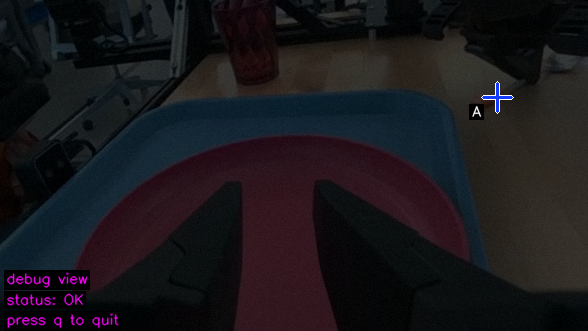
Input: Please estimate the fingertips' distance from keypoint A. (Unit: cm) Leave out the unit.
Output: 42
